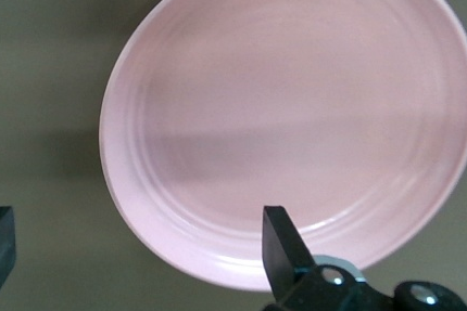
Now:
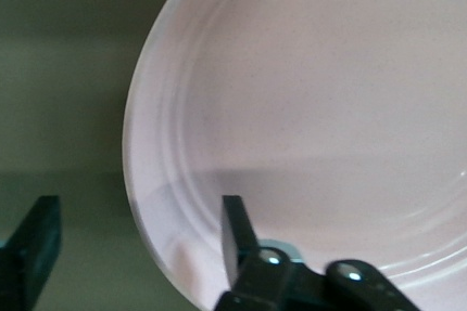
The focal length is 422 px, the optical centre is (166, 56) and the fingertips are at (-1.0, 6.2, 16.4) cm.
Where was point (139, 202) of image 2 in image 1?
[108, 163]
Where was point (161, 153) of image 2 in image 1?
[124, 127]
